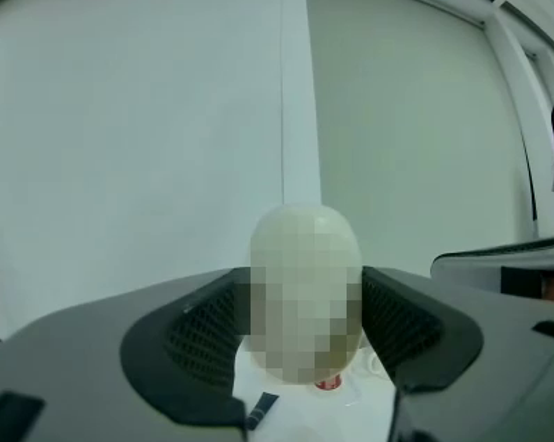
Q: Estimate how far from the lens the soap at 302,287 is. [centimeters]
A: 9.3
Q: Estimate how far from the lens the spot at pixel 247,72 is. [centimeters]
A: 53.4
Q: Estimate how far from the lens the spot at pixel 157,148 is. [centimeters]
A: 53.1
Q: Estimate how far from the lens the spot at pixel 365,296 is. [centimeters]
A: 9.2
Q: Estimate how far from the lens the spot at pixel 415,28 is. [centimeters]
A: 75.2
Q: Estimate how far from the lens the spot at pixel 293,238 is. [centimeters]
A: 9.7
